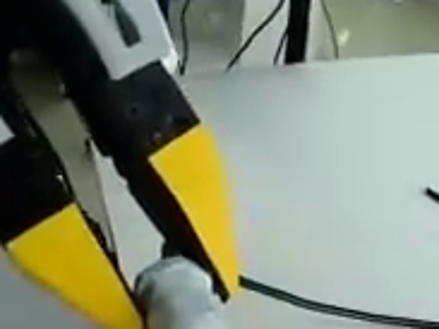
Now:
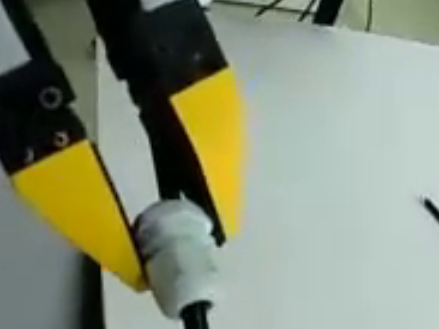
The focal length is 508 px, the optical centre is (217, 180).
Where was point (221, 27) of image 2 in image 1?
[189, 86]
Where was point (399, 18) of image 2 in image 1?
[366, 46]
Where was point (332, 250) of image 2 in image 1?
[347, 253]
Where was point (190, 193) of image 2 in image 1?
moved
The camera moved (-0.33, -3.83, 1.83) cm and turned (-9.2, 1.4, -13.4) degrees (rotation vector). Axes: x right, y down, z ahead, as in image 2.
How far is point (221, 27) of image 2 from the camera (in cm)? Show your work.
Match in image 1: (189, 86)
Lens distortion: too large to triangulate
Depth by eye ≈ 56.9 cm
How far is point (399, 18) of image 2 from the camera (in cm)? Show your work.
Match in image 1: (366, 46)
Lens distortion: too large to triangulate
Depth by eye ≈ 245.7 cm
